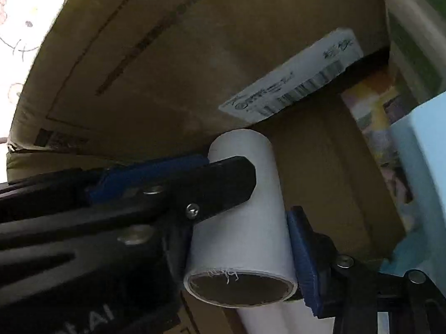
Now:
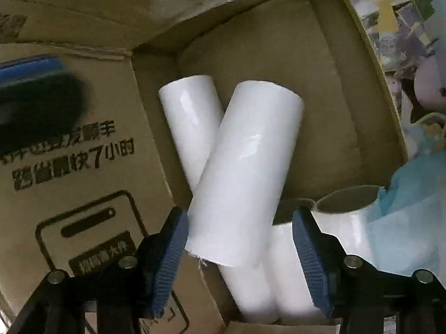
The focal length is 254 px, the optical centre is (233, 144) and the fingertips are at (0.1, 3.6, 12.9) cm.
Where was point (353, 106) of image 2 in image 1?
[358, 194]
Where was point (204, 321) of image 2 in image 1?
out of view
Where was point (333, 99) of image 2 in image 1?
[342, 192]
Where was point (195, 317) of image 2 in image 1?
out of view
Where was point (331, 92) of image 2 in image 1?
[339, 186]
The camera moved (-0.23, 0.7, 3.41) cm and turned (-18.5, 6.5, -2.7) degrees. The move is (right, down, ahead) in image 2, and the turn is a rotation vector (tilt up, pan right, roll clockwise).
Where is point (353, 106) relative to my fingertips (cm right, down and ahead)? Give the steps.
Same point in image 1: (358, 194)
Lens distortion: too large to triangulate
Depth ≈ 13.2 cm
Right of the camera ≈ 6.8 cm
Down from the camera ≈ -2.2 cm
Offset = (right, down, depth) - fingertips = (6.8, -2.2, 13.2) - (0.1, 3.6, 12.9) = (6.7, -5.8, 0.3) cm
Between the fingers? no
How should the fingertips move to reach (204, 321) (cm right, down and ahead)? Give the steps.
Same point in image 1: out of view, so can't triangulate
Depth ≈ 14.3 cm
Right of the camera ≈ -2.0 cm
Down from the camera ≈ 12.2 cm
Offset = (right, down, depth) - fingertips = (-2.0, 12.2, 14.3) - (0.1, 3.6, 12.9) = (-2.1, 8.6, 1.4) cm
Between the fingers? no
